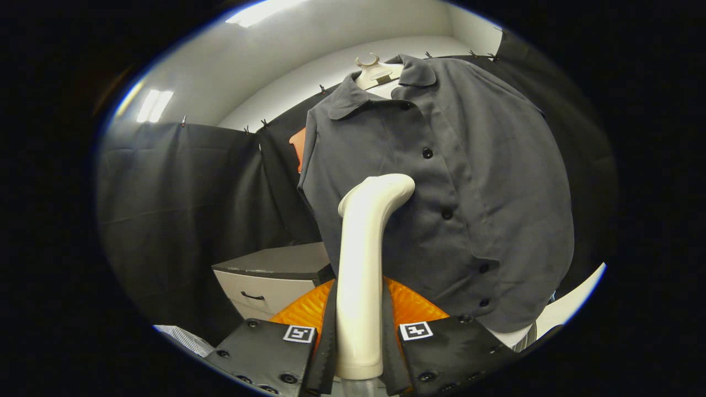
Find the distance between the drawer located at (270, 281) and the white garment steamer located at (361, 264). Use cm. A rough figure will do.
The vector from the drawer located at (270, 281) to the white garment steamer located at (361, 264) has a length of 37 cm.
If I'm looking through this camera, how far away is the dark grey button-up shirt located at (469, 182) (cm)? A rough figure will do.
The range from the camera to the dark grey button-up shirt located at (469, 182) is 21 cm.
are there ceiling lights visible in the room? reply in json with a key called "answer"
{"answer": "yes"}
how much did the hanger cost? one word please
unknown
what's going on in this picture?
a gripper is holding a white steamer-like tool up in front of a grey garment on a hanger, with dark curtains behind it.
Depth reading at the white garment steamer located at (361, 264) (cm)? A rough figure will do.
The camera is separated from the white garment steamer located at (361, 264) by 12 cm.
